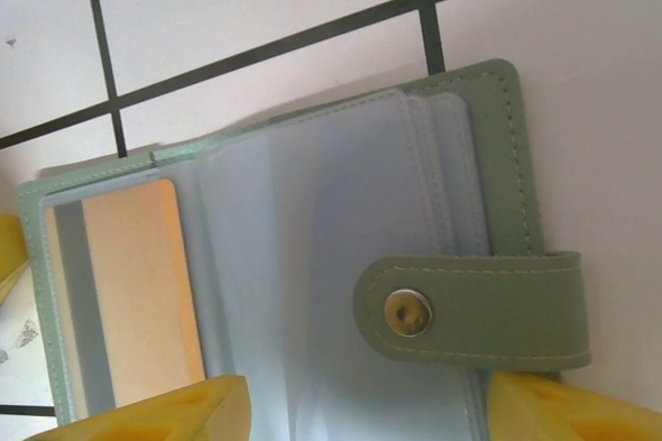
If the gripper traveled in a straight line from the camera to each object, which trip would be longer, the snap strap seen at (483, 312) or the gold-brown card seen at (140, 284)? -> the gold-brown card
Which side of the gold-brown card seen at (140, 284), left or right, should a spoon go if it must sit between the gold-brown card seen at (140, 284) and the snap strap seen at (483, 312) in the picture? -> right
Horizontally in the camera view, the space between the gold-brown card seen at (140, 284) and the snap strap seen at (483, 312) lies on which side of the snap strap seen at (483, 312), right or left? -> left
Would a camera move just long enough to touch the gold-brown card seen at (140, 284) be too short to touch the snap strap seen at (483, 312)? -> no
